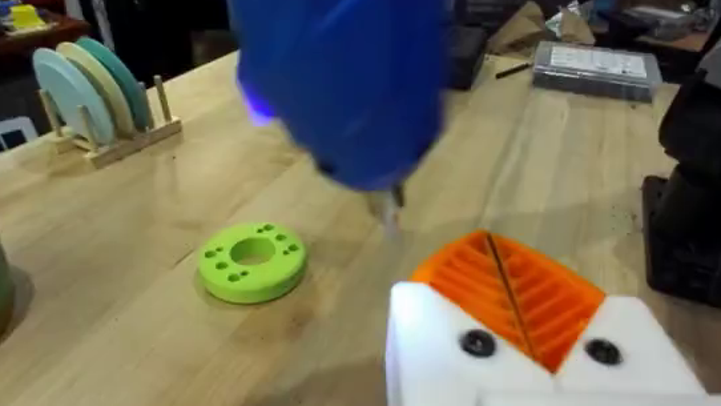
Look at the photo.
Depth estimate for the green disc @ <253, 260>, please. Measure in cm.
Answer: About 42.5 centimetres
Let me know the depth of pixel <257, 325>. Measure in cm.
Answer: About 36.6 centimetres
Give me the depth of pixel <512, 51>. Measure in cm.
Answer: About 107.3 centimetres
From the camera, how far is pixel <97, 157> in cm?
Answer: About 55.1 centimetres
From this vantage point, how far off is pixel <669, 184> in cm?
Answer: About 43.8 centimetres
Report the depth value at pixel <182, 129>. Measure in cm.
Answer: About 64.5 centimetres
